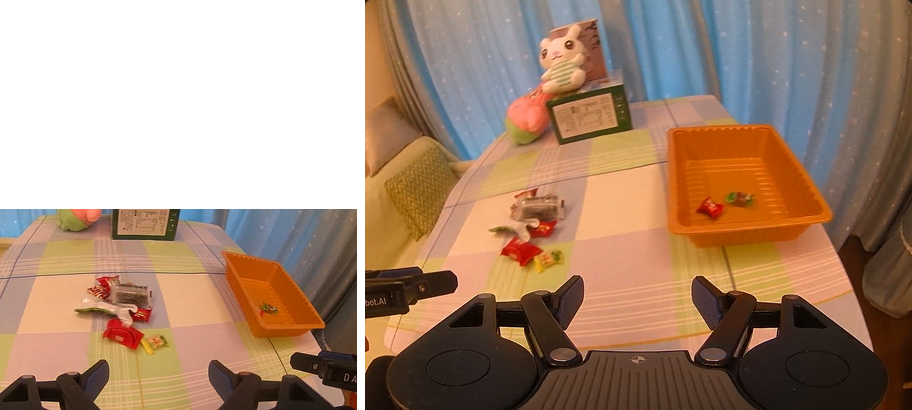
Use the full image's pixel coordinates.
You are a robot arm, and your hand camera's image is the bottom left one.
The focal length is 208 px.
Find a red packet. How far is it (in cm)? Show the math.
Pixel: (122, 333)
Edge pixels: (106, 326), (141, 341)
Size in the image = √((141 − 106)² + (341 − 326)²) = 38 px
Real size ≈ 6.4 cm
Depth = focal length × real size / size in the image = 208 × 6.4 / 38 = 35.0 cm
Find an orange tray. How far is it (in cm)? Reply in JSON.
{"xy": [287, 328], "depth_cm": 35.3}
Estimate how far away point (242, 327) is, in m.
0.432
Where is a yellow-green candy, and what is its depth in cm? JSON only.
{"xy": [155, 344], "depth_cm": 35.1}
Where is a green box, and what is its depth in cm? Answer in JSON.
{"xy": [145, 221], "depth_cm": 58.8}
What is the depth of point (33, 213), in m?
0.909
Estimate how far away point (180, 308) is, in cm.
43.9
